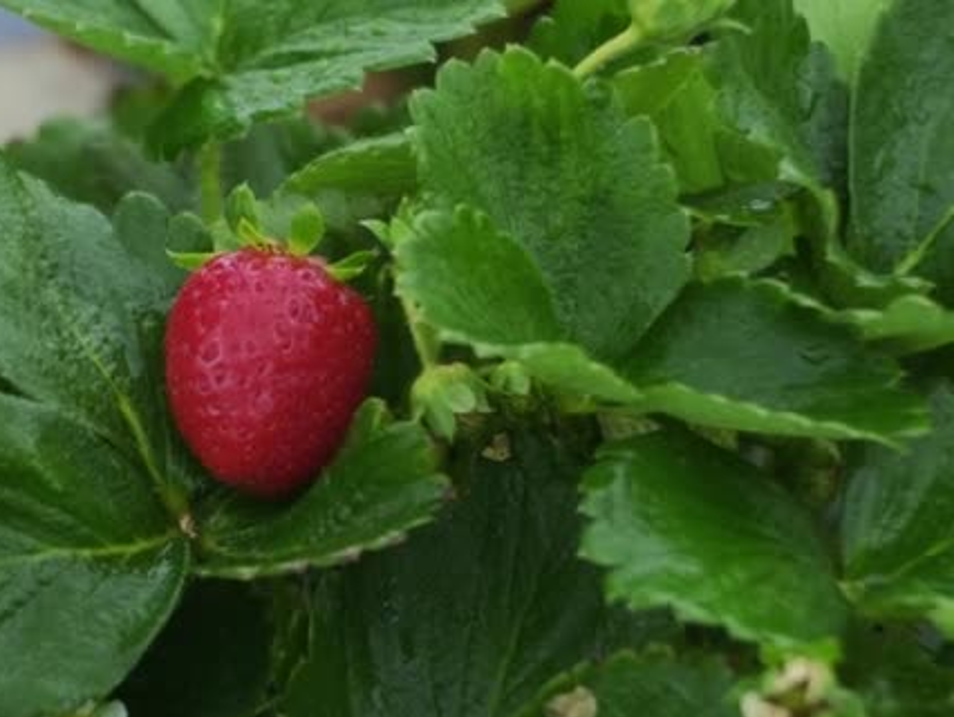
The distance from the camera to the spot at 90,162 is 62 centimetres.
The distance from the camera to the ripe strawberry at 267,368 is 47 centimetres.
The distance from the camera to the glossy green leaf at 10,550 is 47 centimetres.
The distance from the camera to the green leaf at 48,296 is 49 centimetres.
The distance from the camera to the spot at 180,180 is 61 centimetres.
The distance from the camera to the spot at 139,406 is 49 centimetres.
